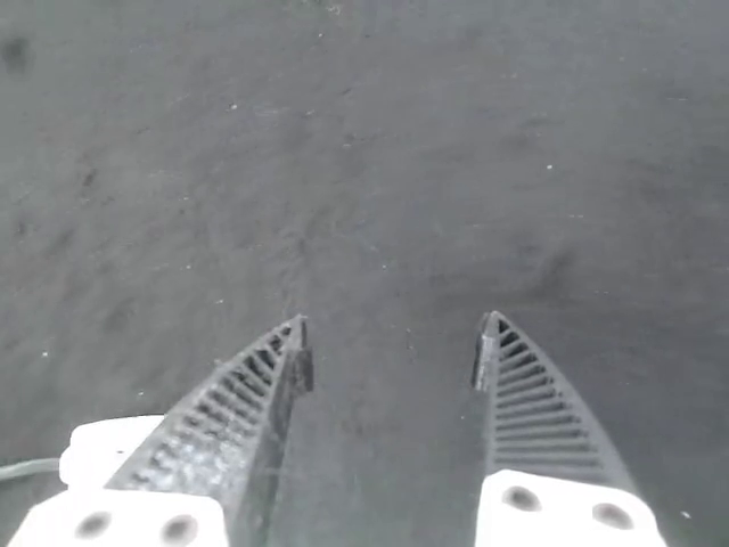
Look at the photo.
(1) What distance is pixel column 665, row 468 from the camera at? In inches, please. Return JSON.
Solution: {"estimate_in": 6.1}
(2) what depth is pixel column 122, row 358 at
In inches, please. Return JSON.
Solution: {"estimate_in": 7.3}
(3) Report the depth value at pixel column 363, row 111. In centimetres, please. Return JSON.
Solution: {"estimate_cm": 19.8}
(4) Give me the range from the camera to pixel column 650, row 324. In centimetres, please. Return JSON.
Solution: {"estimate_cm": 16.5}
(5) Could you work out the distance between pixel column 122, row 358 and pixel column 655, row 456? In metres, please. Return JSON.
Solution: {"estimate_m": 0.178}
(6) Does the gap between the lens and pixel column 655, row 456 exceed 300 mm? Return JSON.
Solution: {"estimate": false}
